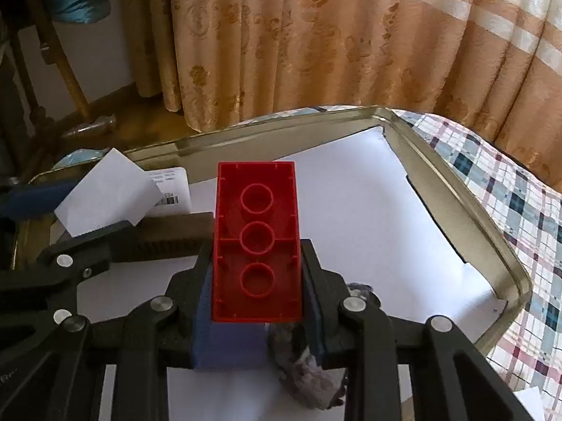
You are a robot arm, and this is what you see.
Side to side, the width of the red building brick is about 32 millimeters.
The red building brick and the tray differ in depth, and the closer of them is the red building brick.
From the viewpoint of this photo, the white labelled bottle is 170 millimeters away.
